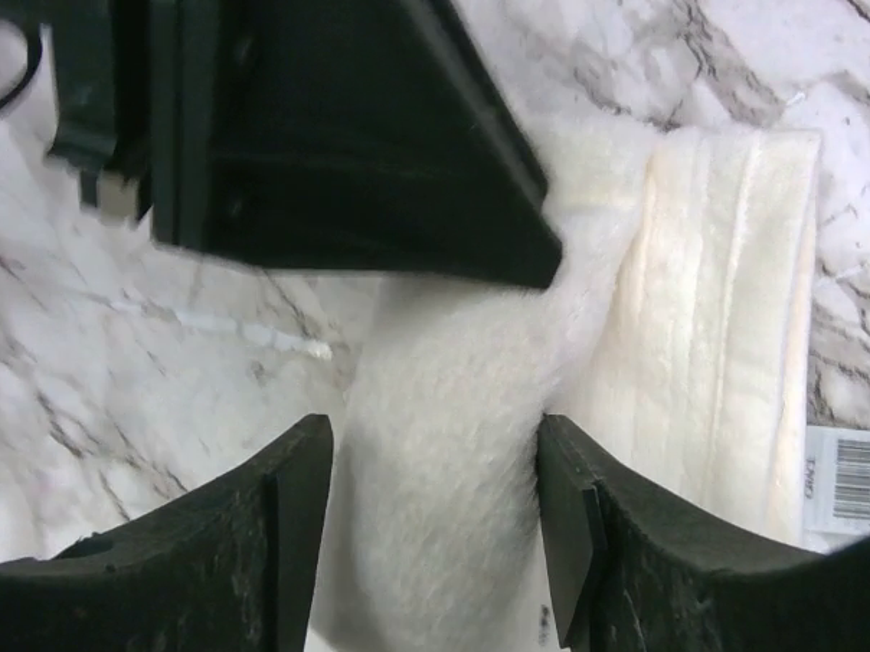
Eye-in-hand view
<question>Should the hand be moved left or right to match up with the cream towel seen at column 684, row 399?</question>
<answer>right</answer>
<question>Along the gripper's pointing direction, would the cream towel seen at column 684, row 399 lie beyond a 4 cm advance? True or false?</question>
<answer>false</answer>
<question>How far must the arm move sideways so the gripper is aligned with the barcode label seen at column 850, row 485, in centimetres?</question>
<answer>12.0 to the right</answer>
